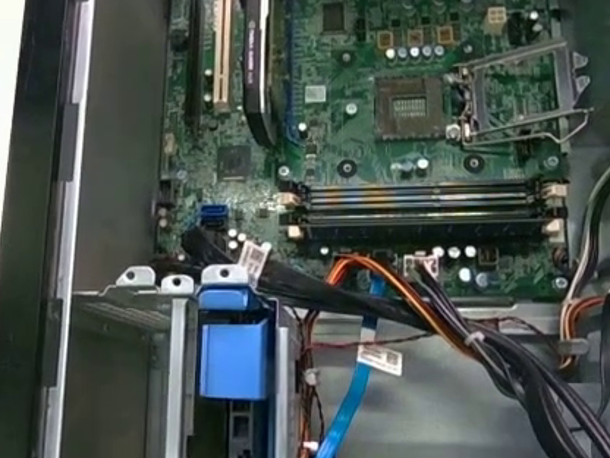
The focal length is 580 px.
- how far is the spot at column 151, row 116 from the spot at column 260, row 47 in real life
No need to be exact. Don't use digits.
- Eighty-six millimetres
- The spot at column 556, row 424 — depth? No need to be exact. Don't use digits.
- Two hundred thirty millimetres
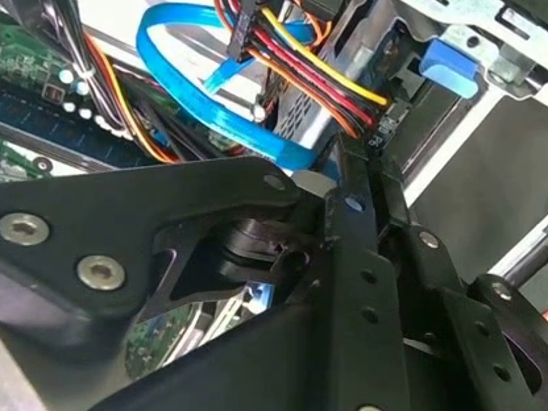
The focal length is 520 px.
- how far is the spot at column 278, row 210 from the spot at column 8, row 240 in real life
No need to be exact. Don't use digits.
- Fifty-one millimetres
- The spot at column 249, row 403 — depth? No need to be exact. Don't use digits.
- Seventy millimetres
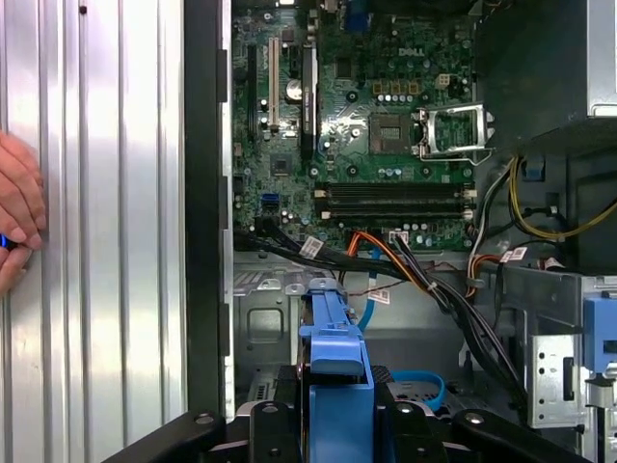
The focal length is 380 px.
- how far is the spot at column 449, row 74 from the spot at column 122, row 371 in real life
No need to be exact. Don't use digits.
- Four hundred fifty-eight millimetres
- The spot at column 122, row 371 — depth? No need to be exact. Don't use digits.
- Three hundred ninety-six millimetres
